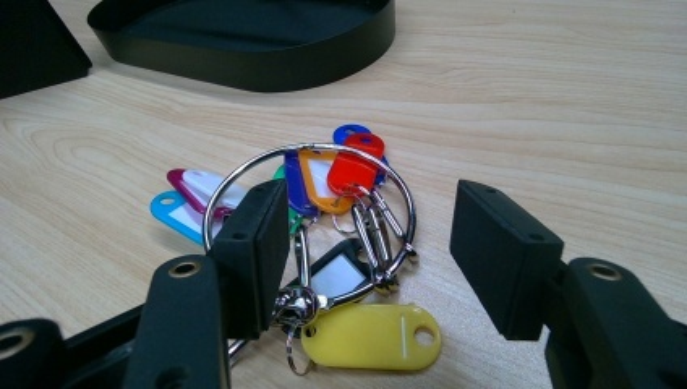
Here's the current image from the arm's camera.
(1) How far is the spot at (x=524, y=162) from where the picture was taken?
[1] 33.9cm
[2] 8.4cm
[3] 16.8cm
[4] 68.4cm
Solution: 3
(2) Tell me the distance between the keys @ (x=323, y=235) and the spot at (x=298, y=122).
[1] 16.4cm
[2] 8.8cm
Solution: 2
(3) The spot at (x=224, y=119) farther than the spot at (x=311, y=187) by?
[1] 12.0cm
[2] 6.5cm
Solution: 2
